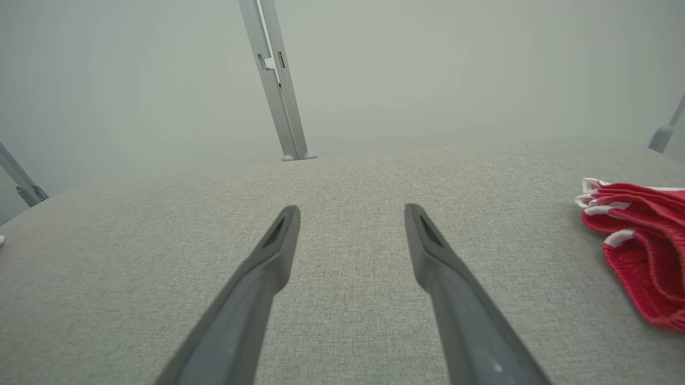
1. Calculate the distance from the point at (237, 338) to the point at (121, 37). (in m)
Approximately 0.876m
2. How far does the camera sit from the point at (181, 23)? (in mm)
Approximately 604mm
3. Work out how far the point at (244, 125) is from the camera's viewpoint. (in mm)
Approximately 729mm
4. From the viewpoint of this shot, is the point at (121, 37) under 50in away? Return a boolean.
True
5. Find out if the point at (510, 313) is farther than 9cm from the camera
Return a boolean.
True
